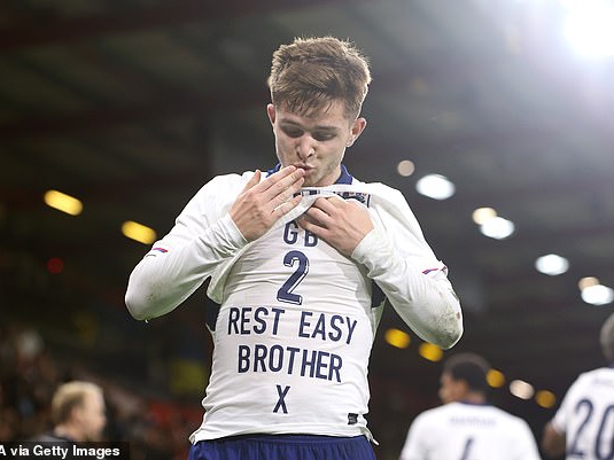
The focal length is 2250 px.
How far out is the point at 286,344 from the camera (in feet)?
21.1

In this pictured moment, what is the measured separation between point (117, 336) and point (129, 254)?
201 inches

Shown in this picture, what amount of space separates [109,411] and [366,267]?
110ft

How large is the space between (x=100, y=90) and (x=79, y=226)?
15.5m

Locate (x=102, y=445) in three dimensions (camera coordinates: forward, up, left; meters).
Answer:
(18.23, -1.75, 1.66)

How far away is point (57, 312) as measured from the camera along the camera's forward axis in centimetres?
5378

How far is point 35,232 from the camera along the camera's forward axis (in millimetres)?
50652

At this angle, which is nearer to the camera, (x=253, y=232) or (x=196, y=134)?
(x=253, y=232)

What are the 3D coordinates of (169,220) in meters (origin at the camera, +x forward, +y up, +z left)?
(47.94, 0.20, 2.94)

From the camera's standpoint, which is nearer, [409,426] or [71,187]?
[71,187]

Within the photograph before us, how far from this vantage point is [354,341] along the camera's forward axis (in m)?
6.59

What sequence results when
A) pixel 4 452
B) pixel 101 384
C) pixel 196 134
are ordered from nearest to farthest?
pixel 4 452
pixel 196 134
pixel 101 384

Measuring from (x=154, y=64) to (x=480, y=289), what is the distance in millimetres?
15962

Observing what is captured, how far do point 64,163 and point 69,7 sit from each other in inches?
488

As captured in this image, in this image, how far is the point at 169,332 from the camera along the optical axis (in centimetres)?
5887

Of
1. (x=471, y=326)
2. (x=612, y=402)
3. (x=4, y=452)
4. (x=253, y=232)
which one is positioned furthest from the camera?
(x=471, y=326)

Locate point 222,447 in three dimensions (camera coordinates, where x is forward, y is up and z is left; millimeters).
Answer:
(6461, -628, 244)

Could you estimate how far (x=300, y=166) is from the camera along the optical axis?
262 inches

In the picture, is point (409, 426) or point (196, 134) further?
point (409, 426)

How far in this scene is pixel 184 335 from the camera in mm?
59060

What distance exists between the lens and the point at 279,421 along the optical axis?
637cm

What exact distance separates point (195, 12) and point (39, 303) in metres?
26.1

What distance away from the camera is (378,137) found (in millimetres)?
37438
